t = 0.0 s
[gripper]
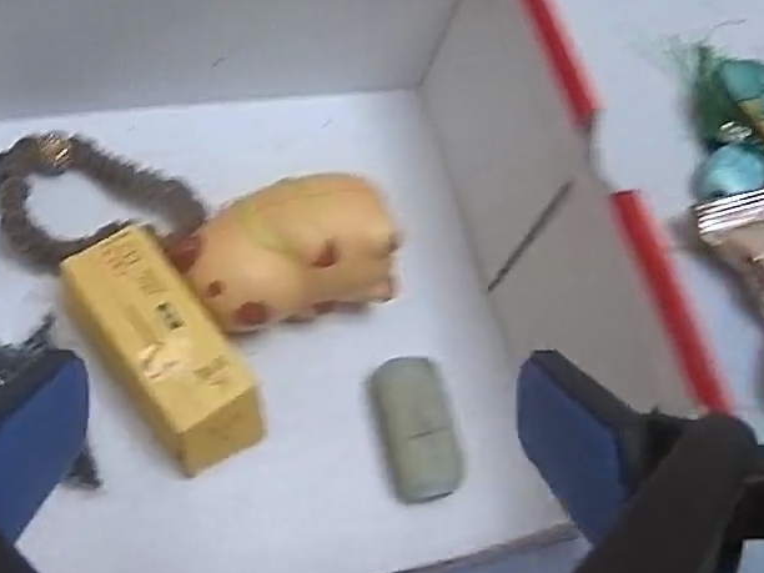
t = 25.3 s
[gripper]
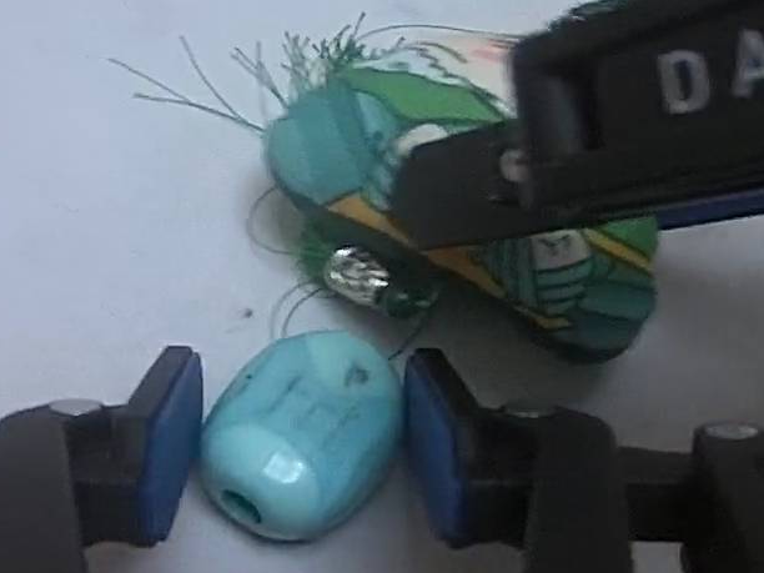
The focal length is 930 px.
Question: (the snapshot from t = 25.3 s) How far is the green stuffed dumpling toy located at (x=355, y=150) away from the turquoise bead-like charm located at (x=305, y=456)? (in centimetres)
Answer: 5.3 cm

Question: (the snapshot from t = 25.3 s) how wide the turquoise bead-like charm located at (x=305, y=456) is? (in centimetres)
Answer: 3.1 cm

